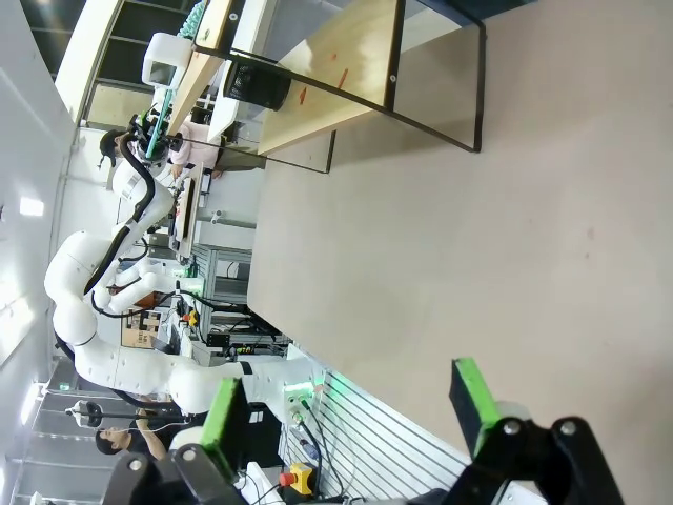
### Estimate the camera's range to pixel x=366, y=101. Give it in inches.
13.9 inches

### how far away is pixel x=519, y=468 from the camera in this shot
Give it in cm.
9.0 centimeters

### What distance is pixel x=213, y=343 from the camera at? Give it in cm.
236.5 centimeters

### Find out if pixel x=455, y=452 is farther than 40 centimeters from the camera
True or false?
true

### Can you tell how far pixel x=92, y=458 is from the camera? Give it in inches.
112.8 inches

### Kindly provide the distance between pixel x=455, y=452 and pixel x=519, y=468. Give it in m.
0.592 meters

